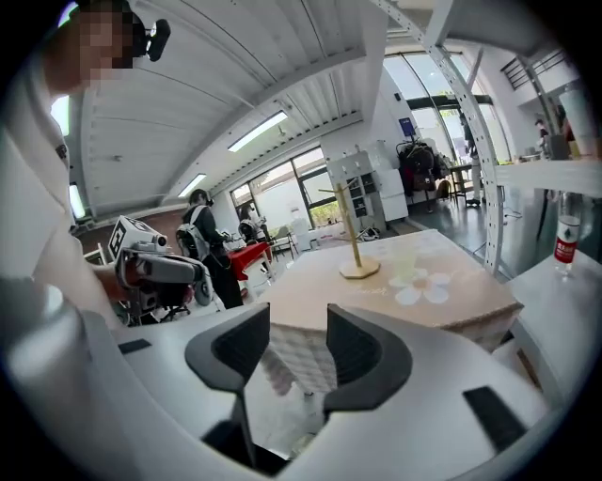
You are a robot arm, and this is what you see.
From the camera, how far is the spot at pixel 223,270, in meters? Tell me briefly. The distance between the lens and the spot at pixel 223,270 is 1.440 m.
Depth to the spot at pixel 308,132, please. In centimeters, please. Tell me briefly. Seen from the camera, the spot at pixel 308,132 lies at a depth of 310.0 cm.
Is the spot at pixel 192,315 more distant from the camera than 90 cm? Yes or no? Yes.
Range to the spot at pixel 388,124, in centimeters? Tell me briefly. The z-distance from the camera to the spot at pixel 388,124 is 249.0 cm.
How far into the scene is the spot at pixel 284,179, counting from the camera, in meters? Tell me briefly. The estimated depth of the spot at pixel 284,179 from the camera is 4.054 m.
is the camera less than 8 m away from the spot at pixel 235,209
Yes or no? Yes.
